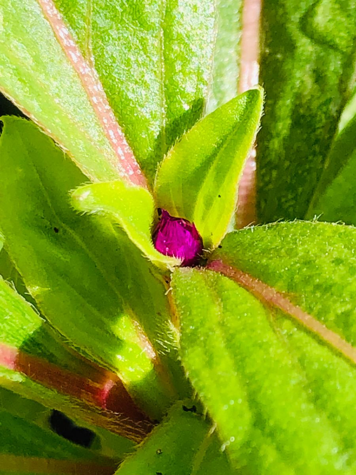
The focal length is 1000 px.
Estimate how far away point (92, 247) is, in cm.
11.5
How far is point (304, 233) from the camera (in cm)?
10.0
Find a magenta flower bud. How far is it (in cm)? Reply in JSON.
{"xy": [177, 238], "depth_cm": 10.7}
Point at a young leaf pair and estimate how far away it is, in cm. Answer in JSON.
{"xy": [186, 180], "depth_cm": 10.6}
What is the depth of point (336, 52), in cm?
13.0
